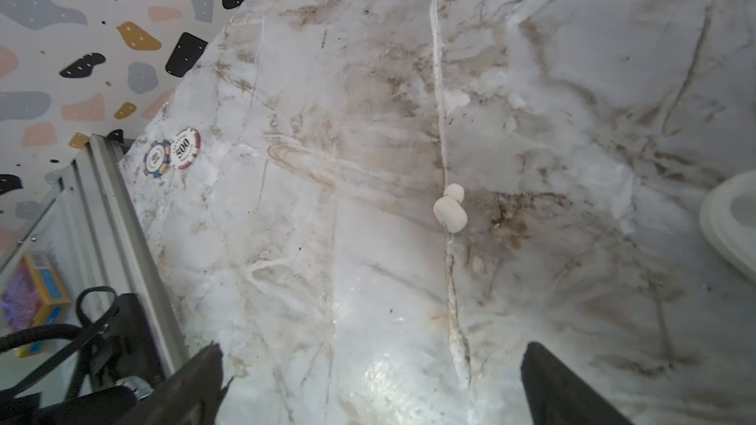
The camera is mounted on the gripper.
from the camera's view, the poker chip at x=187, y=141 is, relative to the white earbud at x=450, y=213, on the left.
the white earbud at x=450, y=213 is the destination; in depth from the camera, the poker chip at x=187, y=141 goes closer
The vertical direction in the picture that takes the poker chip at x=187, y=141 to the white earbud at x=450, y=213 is down.
